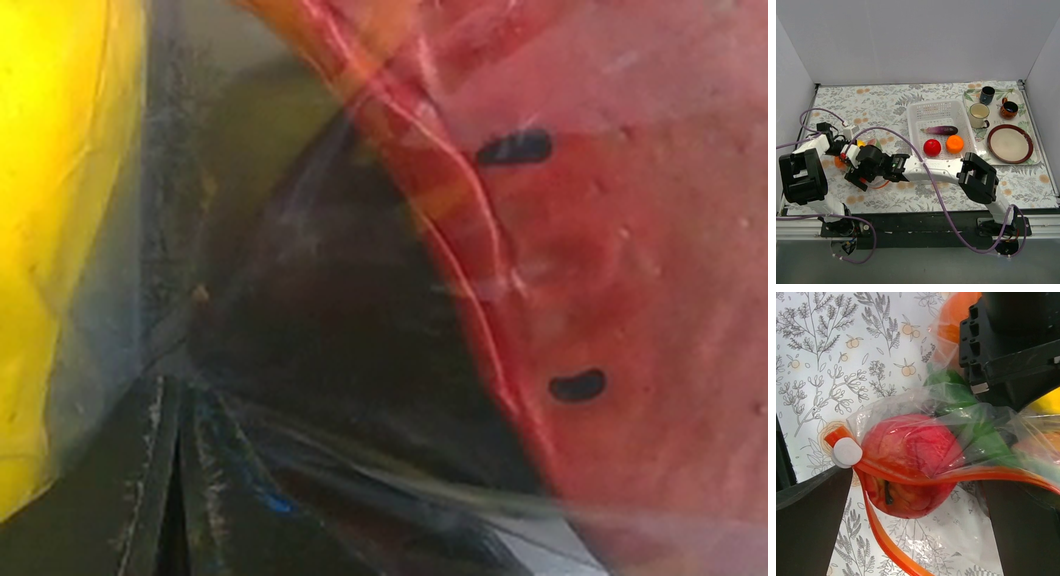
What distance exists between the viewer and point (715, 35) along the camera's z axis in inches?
6.67

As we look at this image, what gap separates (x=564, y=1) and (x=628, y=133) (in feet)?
0.070

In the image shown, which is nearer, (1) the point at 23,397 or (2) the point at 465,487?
(1) the point at 23,397

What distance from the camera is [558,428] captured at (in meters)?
0.169

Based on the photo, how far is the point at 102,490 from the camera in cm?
9.9

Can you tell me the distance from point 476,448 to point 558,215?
0.036 m

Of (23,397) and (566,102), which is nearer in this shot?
(23,397)

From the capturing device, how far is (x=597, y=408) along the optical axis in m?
0.170

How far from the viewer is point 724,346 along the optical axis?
0.173m

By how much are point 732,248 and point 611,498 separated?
41 mm

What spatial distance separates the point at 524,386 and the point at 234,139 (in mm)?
56

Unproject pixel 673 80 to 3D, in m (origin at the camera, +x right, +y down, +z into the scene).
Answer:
(0.041, -0.030, 0.169)

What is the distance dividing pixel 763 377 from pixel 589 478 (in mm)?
30

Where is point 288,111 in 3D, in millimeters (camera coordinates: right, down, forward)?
(-14, -25, 158)

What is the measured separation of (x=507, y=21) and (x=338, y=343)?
5.2cm

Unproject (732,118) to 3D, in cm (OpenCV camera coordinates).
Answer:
(5.0, -2.5, 17.0)

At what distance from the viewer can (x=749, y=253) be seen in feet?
0.563

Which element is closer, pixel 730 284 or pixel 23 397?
pixel 23 397

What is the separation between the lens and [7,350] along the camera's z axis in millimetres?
109

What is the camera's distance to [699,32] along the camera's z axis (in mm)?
169

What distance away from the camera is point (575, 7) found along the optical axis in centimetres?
16.5
